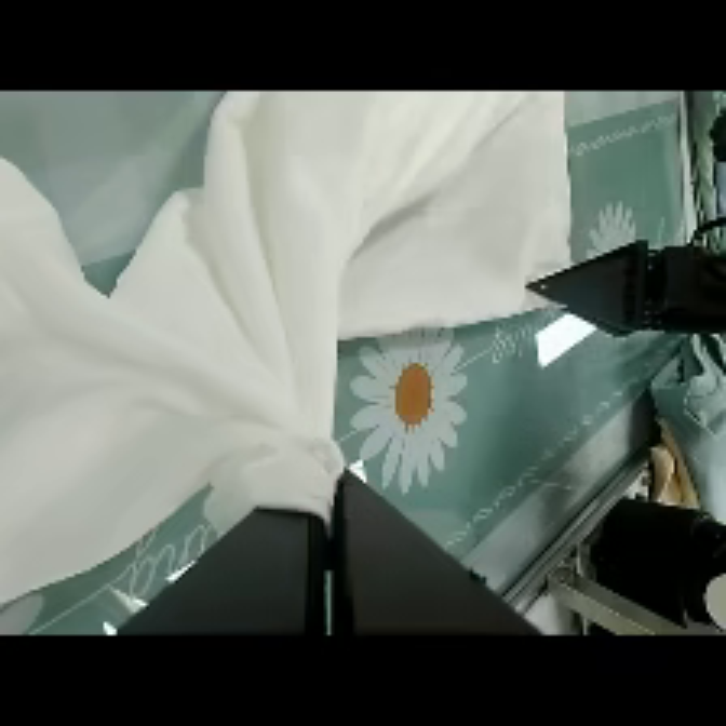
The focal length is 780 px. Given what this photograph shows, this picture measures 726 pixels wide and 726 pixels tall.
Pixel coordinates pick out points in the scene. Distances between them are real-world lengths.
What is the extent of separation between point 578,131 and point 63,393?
50.0cm

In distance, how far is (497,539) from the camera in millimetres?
570

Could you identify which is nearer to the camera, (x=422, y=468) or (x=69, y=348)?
(x=69, y=348)

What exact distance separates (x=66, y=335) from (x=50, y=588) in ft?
0.355

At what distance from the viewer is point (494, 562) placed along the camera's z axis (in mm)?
568

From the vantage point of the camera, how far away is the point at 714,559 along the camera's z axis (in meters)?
0.602

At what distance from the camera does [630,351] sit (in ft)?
2.410

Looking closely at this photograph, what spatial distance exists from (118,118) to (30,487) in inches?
6.15

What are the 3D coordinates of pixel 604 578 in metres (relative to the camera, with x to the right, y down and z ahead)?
(0.226, 0.173, 0.662)

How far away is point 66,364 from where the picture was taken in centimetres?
27.9

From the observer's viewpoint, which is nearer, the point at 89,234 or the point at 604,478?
the point at 89,234

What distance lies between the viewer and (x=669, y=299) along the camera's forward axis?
0.465 metres

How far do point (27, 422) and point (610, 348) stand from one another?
55.3 centimetres

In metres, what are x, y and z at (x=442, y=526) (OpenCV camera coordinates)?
(0.069, 0.101, 0.518)

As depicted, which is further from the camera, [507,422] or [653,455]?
[653,455]

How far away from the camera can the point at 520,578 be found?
59.5 cm

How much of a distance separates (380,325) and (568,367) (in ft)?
0.845

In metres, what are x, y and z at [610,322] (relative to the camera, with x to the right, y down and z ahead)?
(0.171, -0.033, 0.489)

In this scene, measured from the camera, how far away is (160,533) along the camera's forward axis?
13.88 inches

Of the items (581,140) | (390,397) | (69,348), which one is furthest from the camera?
(581,140)

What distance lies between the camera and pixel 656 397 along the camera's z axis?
2.436 feet

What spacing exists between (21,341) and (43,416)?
0.028 m

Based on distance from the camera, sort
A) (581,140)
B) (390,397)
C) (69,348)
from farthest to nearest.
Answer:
(581,140)
(390,397)
(69,348)
